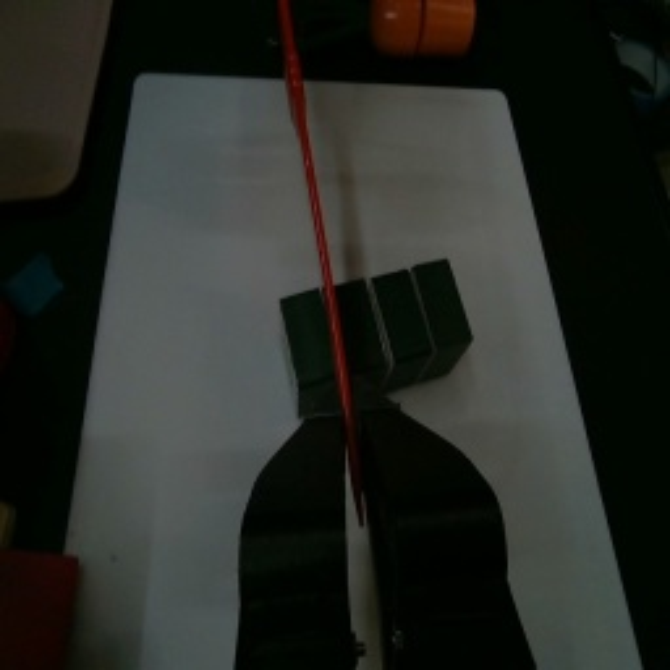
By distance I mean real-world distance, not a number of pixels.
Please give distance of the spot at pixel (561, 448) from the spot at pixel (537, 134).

roughly 17.1 cm

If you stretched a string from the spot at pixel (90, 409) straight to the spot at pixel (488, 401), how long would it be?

roughly 20.6 cm

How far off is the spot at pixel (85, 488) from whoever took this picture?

roughly 18.7 cm

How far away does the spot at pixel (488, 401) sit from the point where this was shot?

roughly 21.9 cm

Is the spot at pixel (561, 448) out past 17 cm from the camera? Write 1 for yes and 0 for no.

1

